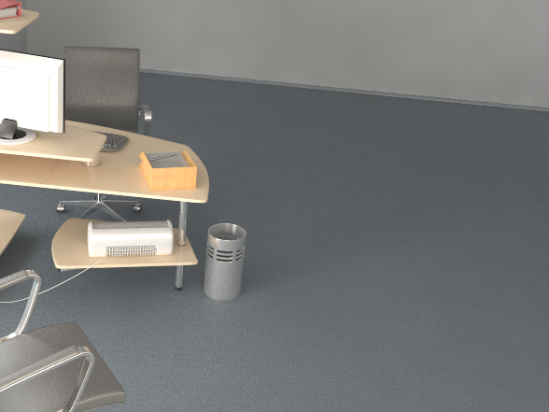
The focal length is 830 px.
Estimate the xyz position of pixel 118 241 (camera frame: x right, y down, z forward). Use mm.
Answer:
(-804, 182, 4249)

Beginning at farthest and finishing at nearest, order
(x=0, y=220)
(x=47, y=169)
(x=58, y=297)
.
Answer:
(x=0, y=220) → (x=58, y=297) → (x=47, y=169)

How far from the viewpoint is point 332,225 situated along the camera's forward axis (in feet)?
18.3

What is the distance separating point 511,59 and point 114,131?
497 centimetres

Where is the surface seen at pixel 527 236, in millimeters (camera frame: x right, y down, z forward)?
(1719, 205, 5712)

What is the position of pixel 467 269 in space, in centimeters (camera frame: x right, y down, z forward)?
(119, 39, 519)

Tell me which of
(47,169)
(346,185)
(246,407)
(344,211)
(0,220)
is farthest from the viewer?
(346,185)

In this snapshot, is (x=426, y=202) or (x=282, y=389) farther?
(x=426, y=202)

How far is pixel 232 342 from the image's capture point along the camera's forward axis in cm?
422

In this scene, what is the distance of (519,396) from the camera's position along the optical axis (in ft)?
13.3

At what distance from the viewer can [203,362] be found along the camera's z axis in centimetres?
405

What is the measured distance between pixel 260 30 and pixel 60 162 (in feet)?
14.4

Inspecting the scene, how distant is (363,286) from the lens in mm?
4869

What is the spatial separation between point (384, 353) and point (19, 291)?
195cm

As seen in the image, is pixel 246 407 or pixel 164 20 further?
pixel 164 20

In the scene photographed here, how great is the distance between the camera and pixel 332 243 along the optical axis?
5326 millimetres

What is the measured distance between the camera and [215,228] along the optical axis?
4.58 metres

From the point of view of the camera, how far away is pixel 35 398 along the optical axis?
2.87m

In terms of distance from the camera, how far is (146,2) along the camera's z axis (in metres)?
8.11

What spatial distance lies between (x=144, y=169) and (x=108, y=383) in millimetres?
1441

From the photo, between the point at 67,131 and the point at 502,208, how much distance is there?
3345 millimetres

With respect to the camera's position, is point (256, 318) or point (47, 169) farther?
point (256, 318)

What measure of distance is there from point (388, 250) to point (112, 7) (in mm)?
4324
